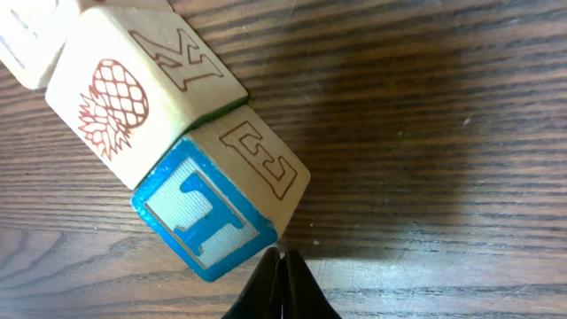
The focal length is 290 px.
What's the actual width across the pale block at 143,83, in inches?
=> ~1.6 inches.
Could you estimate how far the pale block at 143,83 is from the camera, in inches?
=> ~2.4 inches.
